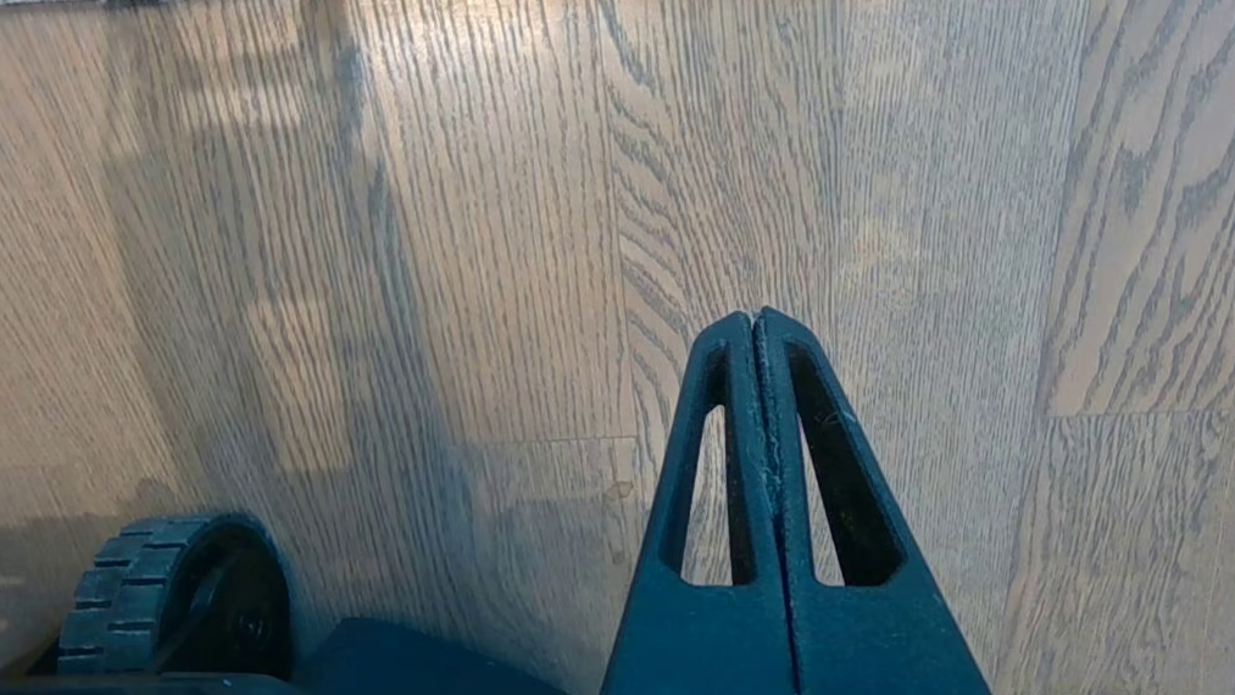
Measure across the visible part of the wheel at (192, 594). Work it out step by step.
Real span ≈ 12.8 cm
Edges: (74, 592), (288, 596)
Span in the image = √((288 − 74)² + (596 − 592)²) = 214 px
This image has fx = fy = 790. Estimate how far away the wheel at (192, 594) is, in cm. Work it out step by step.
Distance from the camera = focal length × real span ÷ span in the image = 790 × 12.8 ÷ 214 = 47.3 cm
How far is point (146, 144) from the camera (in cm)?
42.6
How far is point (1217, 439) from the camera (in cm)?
49.0
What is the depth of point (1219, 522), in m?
0.52
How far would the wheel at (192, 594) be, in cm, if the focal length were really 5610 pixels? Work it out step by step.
Distance from the camera = focal length × real span ÷ span in the image = 5610 × 12.8 ÷ 214 = 335.6 cm
